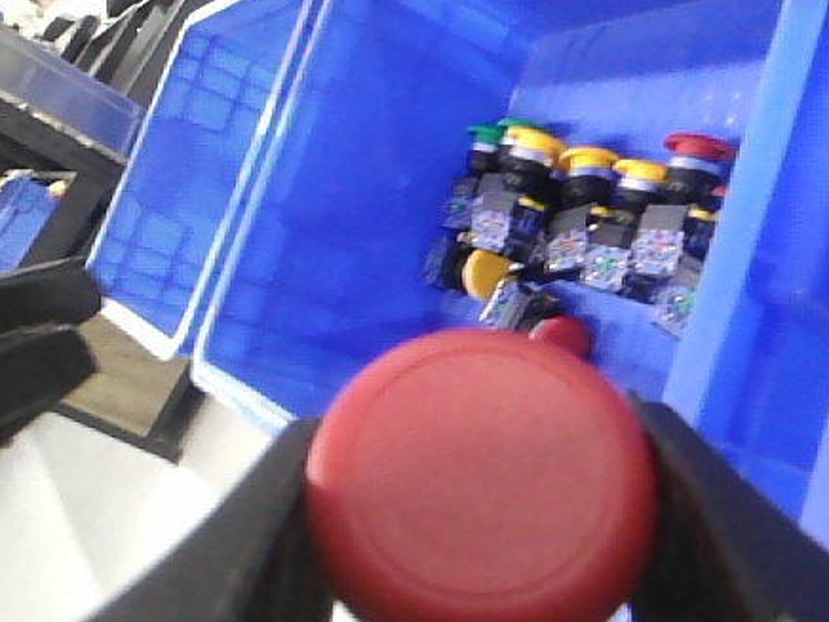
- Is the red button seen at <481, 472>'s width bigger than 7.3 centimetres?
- no
